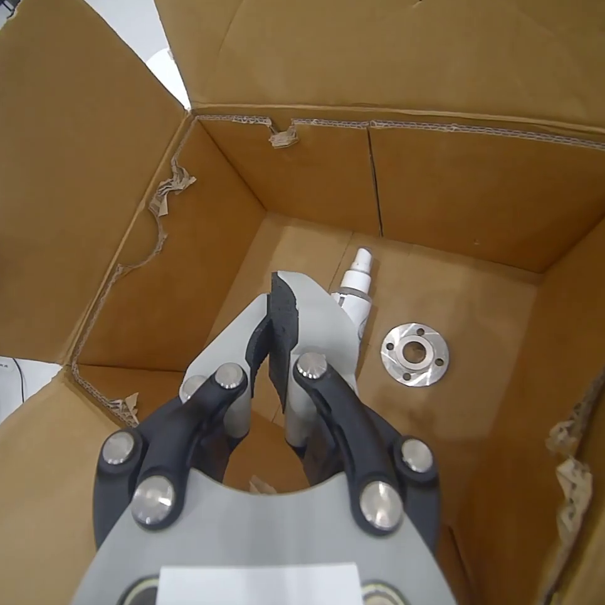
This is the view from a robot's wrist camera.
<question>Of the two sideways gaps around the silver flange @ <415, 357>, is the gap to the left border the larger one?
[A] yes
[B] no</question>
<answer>A</answer>
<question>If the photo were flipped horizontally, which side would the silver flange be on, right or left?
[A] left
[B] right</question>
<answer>A</answer>
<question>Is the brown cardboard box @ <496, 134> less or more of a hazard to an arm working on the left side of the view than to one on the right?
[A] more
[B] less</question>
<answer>B</answer>
